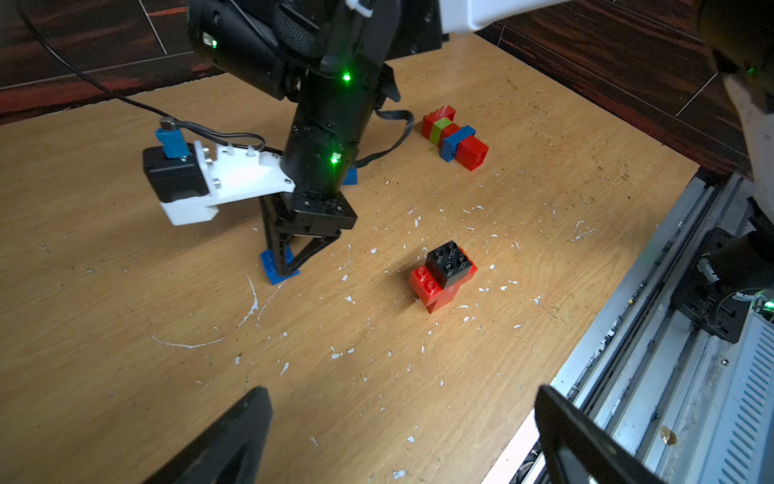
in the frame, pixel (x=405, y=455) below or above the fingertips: below
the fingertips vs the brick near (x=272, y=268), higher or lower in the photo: lower
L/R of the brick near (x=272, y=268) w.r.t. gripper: left
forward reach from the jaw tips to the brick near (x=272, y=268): 7 in
